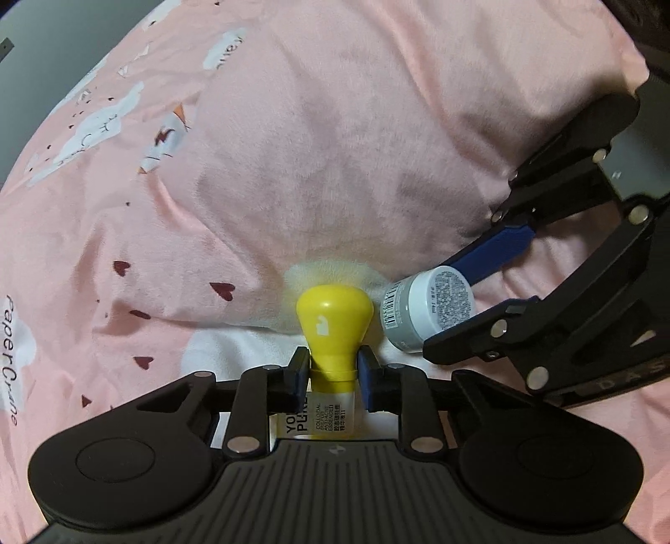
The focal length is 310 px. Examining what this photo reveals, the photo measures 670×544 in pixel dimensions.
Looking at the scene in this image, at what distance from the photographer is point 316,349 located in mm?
138

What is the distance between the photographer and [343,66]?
0.12 meters

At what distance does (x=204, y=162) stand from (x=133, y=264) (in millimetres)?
74

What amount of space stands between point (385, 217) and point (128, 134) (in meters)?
0.33

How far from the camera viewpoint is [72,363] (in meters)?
0.20

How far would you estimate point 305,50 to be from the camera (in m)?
0.13

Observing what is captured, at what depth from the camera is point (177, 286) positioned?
0.16 metres

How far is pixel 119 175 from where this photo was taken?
0.24m

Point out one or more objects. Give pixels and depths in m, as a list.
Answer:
- pink blanket [335, 147]: 0.132 m
- yellow-capped dropper bottle [333, 322]: 0.134 m

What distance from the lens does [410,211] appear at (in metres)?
0.14

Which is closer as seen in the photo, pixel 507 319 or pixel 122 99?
pixel 507 319

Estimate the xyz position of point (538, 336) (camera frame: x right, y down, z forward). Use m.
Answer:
(0.064, 0.018, 0.083)

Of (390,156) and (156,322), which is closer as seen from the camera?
(390,156)

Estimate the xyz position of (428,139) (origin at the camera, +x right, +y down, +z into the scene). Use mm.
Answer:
(40, -60, 121)

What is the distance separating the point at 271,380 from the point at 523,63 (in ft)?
0.57

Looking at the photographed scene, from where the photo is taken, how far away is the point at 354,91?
0.409 ft

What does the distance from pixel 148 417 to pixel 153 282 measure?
0.12m

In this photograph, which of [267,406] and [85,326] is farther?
[85,326]
